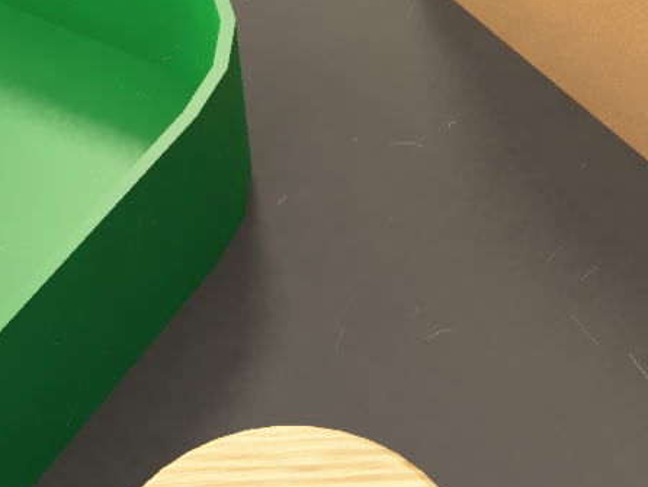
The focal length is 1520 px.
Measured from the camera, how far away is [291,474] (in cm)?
29.4

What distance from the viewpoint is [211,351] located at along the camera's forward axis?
0.450m

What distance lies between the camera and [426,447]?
1.394 ft

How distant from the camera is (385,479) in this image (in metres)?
0.293

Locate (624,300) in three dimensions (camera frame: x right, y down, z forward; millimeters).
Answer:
(89, 17, 456)

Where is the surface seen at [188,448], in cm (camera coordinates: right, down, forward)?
(-3.8, 5.7, 42.8)

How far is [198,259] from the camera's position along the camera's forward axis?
0.459m

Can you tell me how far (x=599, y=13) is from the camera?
477 millimetres

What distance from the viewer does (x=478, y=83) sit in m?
0.520

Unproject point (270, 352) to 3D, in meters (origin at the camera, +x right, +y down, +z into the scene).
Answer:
(-0.016, 0.032, 0.449)

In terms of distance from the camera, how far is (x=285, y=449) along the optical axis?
0.977ft

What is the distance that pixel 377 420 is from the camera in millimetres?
431
